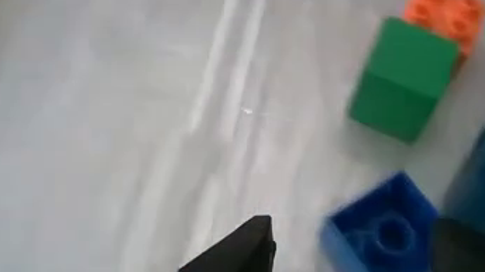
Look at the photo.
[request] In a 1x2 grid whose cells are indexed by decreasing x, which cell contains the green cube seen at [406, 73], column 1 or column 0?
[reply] column 0
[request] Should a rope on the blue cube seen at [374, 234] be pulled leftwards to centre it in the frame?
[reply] yes
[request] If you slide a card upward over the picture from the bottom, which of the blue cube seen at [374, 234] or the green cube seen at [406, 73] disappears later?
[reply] the green cube
